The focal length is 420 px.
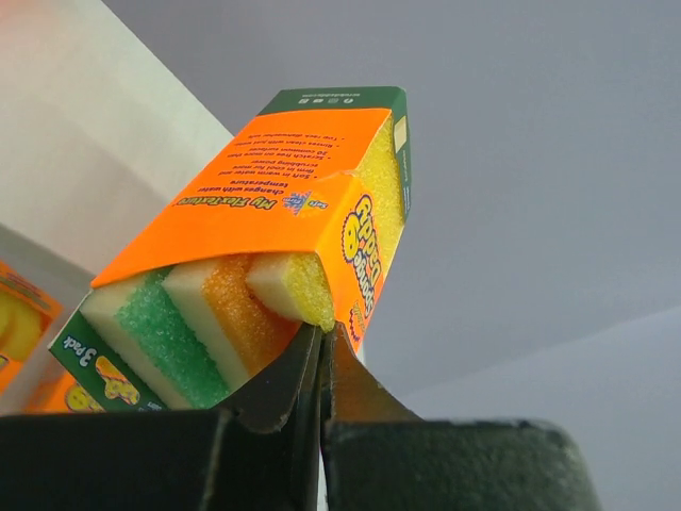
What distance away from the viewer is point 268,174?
5.69 inches

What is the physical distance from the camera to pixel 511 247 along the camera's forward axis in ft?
2.150

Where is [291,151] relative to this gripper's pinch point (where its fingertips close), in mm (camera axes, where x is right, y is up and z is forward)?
(-13, 64, 6)

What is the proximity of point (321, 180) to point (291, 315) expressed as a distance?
0.046 m

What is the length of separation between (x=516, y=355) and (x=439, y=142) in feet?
2.041

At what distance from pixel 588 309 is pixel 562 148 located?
433mm

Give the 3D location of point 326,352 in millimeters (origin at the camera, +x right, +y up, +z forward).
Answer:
(-6, -25, 111)

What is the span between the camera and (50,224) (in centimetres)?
18.6

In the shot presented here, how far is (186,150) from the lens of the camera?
299 mm

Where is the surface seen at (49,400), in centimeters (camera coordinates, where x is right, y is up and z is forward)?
(-27.4, -13.0, 37.7)

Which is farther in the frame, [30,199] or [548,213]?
[548,213]

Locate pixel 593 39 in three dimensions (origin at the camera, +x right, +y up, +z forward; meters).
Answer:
(0.252, 0.224, 0.419)

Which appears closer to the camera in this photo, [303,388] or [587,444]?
[303,388]

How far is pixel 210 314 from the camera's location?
118mm

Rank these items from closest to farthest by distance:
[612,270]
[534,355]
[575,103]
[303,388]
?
1. [303,388]
2. [575,103]
3. [612,270]
4. [534,355]

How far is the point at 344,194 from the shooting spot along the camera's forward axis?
13.2 centimetres

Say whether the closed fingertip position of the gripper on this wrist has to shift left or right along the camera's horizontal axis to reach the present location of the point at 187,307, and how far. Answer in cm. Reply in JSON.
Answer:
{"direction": "left", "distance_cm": 3.7}

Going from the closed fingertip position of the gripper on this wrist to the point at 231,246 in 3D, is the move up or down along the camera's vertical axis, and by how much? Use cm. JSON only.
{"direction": "up", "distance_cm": 2.8}

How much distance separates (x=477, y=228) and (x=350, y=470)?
62.0 cm

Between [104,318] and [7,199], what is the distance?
4.23 inches

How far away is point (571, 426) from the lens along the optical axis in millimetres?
800

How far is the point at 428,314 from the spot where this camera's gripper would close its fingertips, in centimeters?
65.9

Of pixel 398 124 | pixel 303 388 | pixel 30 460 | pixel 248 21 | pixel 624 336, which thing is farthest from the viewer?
pixel 624 336

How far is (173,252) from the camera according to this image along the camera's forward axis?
0.120 m

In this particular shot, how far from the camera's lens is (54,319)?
0.412m

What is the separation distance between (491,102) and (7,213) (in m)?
0.449

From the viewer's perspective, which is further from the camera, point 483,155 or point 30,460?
point 483,155
